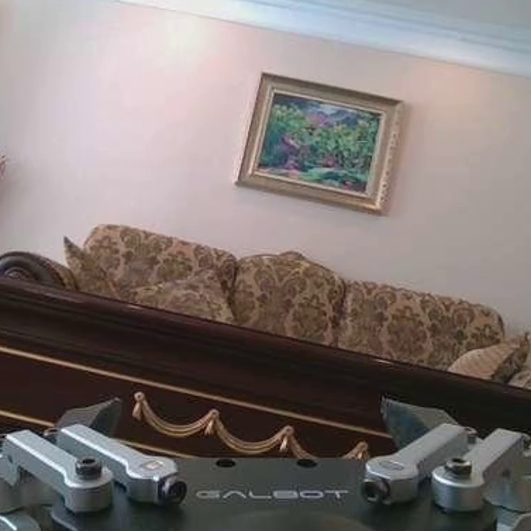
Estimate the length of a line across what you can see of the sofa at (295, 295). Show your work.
Actual size ≈ 184.9 cm
Edges: (64, 244), (528, 347)
Size in the image = sqrt((528 - 64)^2 + (347 - 244)^2) = 475 px
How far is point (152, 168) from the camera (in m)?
3.045
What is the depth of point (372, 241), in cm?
295.6
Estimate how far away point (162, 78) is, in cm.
310.9
